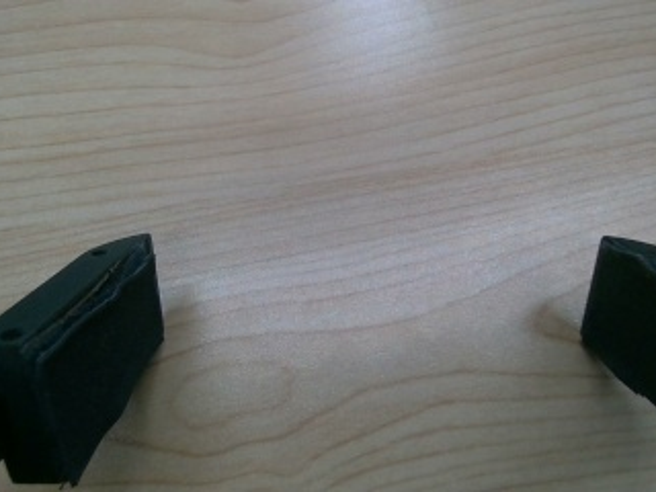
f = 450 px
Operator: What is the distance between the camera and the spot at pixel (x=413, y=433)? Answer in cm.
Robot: 9.0
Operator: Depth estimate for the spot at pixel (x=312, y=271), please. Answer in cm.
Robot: 10.5
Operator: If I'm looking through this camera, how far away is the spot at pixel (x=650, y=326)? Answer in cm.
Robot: 6.9
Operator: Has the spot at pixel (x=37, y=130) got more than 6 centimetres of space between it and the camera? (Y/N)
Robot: Y.
